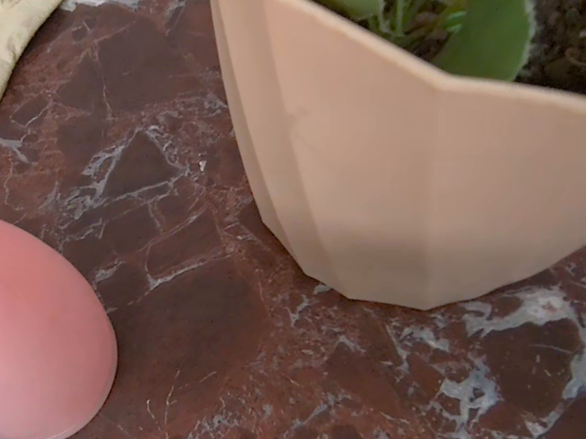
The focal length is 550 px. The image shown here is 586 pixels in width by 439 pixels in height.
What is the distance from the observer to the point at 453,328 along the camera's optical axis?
303mm

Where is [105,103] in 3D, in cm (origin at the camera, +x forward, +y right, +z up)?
(34.6, -12.3, 7.0)

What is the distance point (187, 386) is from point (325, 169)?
0.145 m

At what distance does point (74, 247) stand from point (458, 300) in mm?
207

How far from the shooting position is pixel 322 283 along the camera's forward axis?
306mm

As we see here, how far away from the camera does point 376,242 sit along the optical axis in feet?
0.698

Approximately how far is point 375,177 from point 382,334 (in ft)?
0.462

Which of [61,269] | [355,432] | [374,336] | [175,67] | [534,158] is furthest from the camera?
[175,67]

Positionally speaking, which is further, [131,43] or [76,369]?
[131,43]

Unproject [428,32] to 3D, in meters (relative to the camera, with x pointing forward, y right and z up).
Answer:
(0.197, 0.039, 0.055)

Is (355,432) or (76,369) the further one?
(355,432)

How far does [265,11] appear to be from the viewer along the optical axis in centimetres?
14.5

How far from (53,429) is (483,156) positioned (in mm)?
207

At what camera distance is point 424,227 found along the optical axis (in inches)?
7.36

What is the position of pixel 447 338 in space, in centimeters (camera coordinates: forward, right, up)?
(30.0, 7.2, -5.7)

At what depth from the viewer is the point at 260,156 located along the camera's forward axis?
21.8 cm

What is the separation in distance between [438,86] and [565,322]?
0.713 feet

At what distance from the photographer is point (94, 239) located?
0.999 ft

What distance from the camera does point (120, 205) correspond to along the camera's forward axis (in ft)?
1.034

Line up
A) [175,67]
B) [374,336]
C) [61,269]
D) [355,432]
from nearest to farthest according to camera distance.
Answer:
1. [61,269]
2. [355,432]
3. [374,336]
4. [175,67]

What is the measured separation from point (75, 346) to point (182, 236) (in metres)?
0.105

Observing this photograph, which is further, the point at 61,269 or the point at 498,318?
the point at 498,318

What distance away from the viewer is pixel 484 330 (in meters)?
0.304
